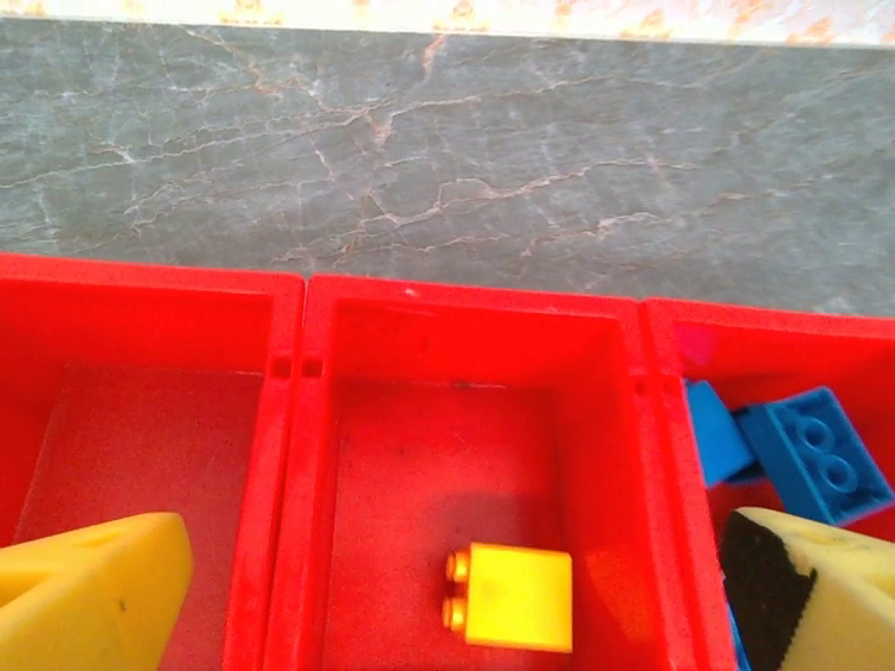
From the camera's view, is the claim 'the orange-yellow studded plastic brick @ x=511, y=601 is not right of the blue brick @ x=828, y=481' mistaken?
Answer:
no
From the camera's view, which side of the gripper, left or right, is opposite the side the blue brick @ x=828, y=481 is on?
Answer:
left
